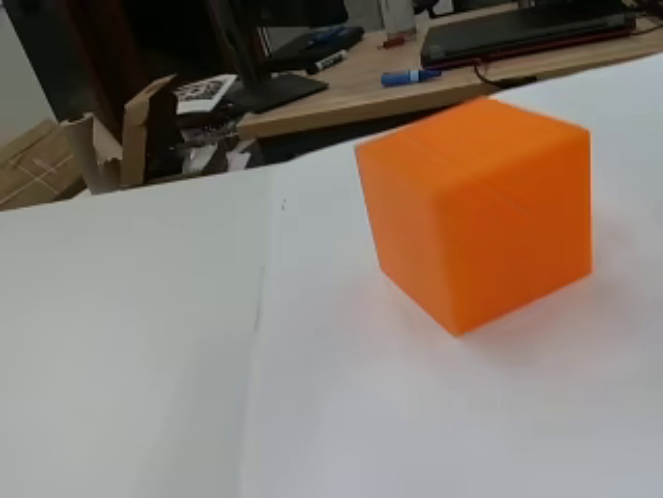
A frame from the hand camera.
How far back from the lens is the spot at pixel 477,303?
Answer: Looks like 18.1 cm.
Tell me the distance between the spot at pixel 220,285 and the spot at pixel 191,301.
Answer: ~2.3 cm
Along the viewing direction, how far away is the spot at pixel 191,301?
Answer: 43.8 cm.
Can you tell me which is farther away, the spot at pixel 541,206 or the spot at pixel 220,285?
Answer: The spot at pixel 220,285 sits farther back.
